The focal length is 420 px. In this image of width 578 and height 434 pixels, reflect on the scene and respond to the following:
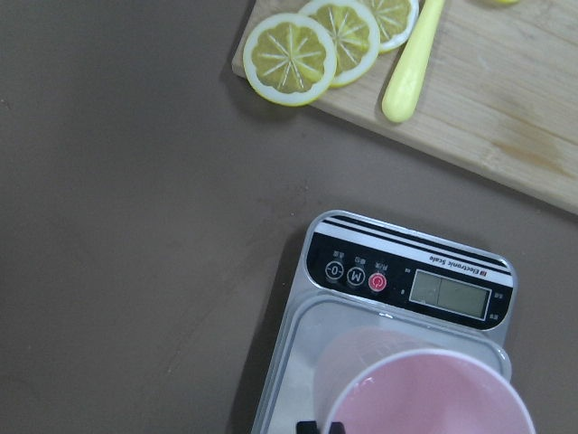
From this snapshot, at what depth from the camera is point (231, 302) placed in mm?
280

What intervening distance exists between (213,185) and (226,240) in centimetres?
3.7

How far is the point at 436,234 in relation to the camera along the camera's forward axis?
297mm

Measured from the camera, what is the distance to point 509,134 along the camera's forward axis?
0.943ft

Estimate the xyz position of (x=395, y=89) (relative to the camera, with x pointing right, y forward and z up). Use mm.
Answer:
(68, 270, 84)

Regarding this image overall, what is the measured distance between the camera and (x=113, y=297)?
0.890 feet

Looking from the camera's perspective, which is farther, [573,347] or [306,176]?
[573,347]

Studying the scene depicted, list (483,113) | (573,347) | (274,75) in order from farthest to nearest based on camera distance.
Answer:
(573,347)
(483,113)
(274,75)

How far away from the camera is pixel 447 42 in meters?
0.284

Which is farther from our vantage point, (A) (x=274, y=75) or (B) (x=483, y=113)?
(B) (x=483, y=113)

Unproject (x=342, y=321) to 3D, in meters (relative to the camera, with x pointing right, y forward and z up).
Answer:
(0.032, 0.251, -0.061)

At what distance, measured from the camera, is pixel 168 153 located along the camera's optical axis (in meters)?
0.277

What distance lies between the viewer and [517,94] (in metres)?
0.288

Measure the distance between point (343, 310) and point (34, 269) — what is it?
0.643 ft

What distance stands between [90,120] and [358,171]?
0.180 meters

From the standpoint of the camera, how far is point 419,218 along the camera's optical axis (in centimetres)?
29.5

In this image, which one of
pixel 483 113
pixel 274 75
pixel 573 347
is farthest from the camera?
pixel 573 347

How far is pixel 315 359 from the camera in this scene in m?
0.249

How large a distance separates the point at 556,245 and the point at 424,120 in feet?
0.453

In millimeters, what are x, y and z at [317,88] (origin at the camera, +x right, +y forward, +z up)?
(18, 264, 82)

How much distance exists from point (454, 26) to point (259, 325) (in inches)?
9.50

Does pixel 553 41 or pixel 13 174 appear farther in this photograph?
pixel 553 41

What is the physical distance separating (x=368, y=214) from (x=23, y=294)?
0.753 ft
